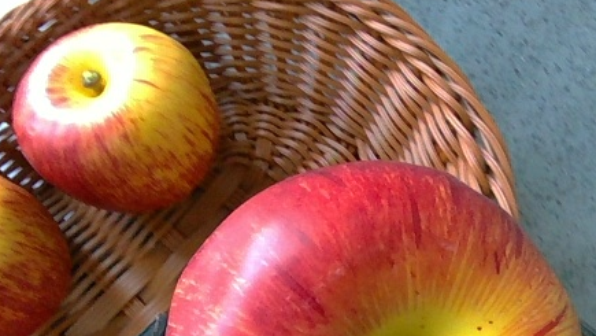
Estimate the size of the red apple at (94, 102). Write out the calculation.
True size ≈ 7.7 cm
Edge pixels: (28, 69), (213, 162)
Apparent size = √((213 − 28)² + (162 − 69)²) = 207 px
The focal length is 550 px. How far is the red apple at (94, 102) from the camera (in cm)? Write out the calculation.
Distance = focal length × true size / apparent size = 550 × 7.7 / 207 = 20.5 cm
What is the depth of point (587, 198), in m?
0.279
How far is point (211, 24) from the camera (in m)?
0.250
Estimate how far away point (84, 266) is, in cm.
24.3
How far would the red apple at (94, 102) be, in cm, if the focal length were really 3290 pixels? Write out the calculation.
Distance = focal length × true size / apparent size = 3290 × 7.7 / 207 = 122.4 cm
